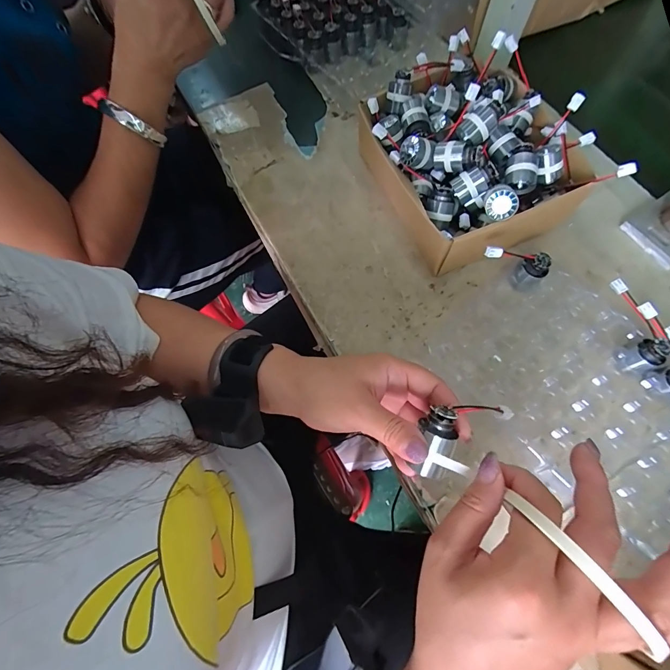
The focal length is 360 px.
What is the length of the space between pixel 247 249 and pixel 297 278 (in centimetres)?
31.1

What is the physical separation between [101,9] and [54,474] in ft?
1.80

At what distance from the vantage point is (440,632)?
0.594 feet

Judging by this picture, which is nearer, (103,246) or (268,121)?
(103,246)

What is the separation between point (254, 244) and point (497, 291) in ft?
1.52

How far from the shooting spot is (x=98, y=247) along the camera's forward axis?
0.42 metres

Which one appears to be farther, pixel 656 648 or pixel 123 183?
pixel 123 183

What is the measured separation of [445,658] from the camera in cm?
17.7

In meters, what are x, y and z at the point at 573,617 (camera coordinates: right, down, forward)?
(0.108, 0.128, 0.165)

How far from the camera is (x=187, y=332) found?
0.32 m

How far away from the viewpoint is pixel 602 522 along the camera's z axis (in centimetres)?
17.7

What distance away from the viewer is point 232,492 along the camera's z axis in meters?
0.33

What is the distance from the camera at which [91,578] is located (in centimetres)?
17.7

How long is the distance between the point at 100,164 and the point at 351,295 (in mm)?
302

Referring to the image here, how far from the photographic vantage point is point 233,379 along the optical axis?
28.5cm

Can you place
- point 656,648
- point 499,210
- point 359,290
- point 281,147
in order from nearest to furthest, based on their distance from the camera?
point 656,648, point 499,210, point 359,290, point 281,147

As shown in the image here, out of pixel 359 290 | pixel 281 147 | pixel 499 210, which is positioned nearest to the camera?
pixel 499 210

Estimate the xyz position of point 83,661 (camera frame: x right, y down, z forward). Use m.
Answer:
(-0.112, 0.144, 0.166)

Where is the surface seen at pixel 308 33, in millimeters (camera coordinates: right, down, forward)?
(-37, -425, 484)

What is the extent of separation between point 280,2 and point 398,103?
0.998 ft

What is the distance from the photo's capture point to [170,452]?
0.736 feet

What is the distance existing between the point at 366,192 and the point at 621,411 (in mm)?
362
